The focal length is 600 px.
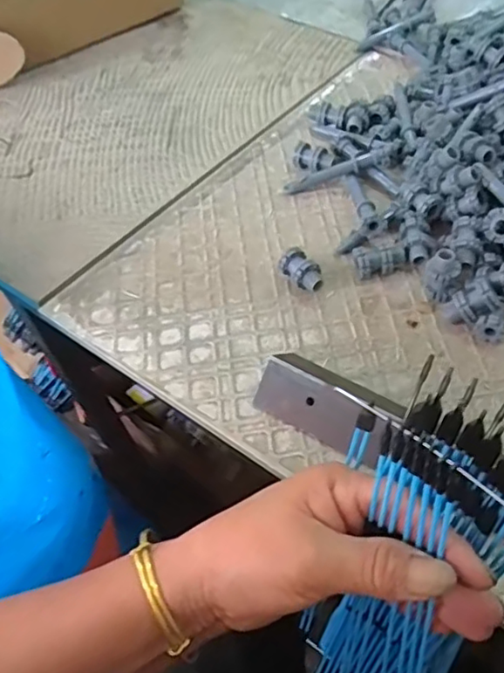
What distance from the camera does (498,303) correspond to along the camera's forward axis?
40.8 cm

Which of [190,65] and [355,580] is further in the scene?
[190,65]

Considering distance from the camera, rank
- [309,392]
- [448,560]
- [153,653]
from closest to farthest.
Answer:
[448,560] → [153,653] → [309,392]

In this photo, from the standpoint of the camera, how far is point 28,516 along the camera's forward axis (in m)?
0.419

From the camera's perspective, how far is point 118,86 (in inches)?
26.07

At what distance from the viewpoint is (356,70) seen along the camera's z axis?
64.6cm

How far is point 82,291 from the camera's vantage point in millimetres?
484

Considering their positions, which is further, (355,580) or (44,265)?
(44,265)

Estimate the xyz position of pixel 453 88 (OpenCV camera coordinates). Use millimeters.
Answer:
(190, -233, 546)

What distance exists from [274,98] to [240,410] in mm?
378

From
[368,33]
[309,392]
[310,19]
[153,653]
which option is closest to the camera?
[153,653]

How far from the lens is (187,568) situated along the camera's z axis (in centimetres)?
26.1

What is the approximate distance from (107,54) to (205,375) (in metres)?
0.474

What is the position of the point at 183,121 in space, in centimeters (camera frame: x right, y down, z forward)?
(-6.7, -21.6, 61.2)

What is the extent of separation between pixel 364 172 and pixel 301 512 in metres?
0.358

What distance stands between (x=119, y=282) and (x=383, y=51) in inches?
15.93

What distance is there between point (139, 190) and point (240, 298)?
0.166 meters

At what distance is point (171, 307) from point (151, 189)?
14.4cm

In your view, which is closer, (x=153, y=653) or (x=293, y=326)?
(x=153, y=653)

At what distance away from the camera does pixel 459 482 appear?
8.11 inches

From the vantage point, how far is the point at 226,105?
625 mm

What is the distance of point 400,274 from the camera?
0.454m

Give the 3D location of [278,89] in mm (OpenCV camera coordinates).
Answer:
(30, -262, 636)
